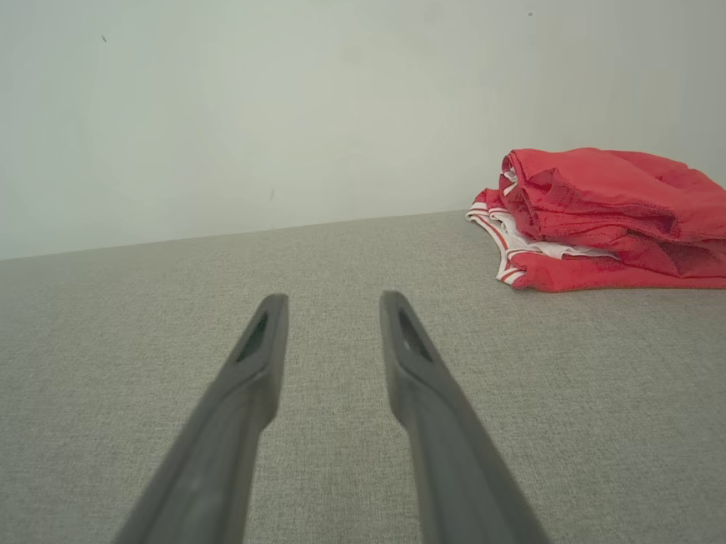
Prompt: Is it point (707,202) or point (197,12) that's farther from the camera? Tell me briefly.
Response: point (197,12)

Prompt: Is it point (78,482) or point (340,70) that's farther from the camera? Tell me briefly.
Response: point (340,70)

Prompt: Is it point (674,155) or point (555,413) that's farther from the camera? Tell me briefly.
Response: point (674,155)

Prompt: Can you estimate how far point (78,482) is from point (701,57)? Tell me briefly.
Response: 82.5 cm

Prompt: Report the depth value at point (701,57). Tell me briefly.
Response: Around 57.0 cm.

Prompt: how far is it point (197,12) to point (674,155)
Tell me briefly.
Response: About 71.7 cm apart.

